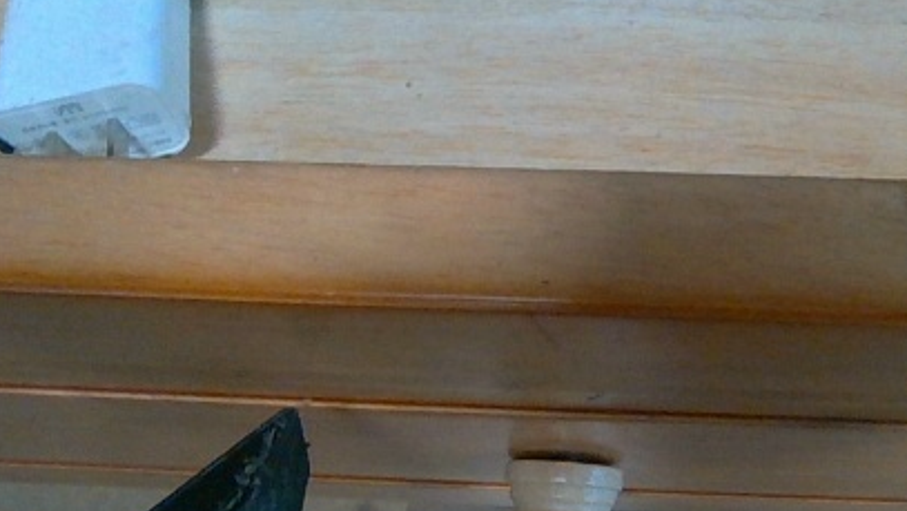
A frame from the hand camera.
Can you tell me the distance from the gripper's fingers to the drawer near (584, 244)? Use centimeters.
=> The drawer near (584, 244) is 3.0 centimeters away.
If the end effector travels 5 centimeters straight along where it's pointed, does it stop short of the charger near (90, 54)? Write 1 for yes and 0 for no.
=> 1
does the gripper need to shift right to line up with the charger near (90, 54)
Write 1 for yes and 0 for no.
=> 0
